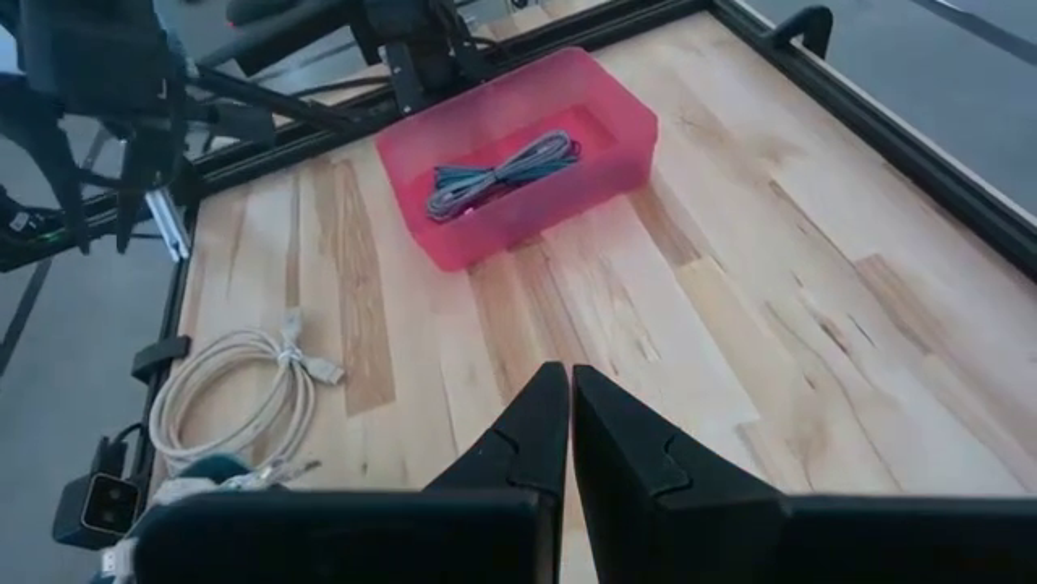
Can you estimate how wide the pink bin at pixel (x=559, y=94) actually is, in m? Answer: approx. 0.272 metres
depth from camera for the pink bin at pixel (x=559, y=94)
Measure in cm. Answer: approx. 62.1 centimetres
